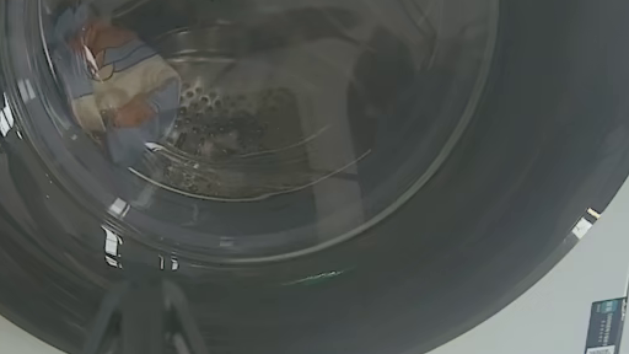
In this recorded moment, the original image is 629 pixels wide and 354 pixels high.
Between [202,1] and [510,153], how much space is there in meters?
0.21

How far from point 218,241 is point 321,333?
0.10m

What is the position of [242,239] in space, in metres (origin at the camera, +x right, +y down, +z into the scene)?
(-0.050, 0.045, 0.429)

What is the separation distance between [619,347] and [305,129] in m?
0.29

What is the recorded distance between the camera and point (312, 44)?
0.39m

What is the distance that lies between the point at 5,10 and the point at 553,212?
14.05 inches

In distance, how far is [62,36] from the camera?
1.199 ft

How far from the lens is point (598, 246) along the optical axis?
18.02 inches

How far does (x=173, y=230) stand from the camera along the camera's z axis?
42.5 centimetres

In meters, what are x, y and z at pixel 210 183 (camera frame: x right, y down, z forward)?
(-0.071, 0.005, 0.417)

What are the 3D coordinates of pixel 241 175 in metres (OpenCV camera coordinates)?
(-0.049, -0.001, 0.417)

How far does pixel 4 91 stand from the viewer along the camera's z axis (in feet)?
1.18

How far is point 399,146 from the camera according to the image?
412 mm

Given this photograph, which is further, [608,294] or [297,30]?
[608,294]

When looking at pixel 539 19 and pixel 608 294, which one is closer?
pixel 539 19

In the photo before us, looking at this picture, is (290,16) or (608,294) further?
(608,294)

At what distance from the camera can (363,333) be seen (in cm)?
43.0

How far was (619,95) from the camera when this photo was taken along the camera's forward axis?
373 mm

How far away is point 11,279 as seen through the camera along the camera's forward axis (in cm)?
38.0

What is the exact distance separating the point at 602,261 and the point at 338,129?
0.678 ft

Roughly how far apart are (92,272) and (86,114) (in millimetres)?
111
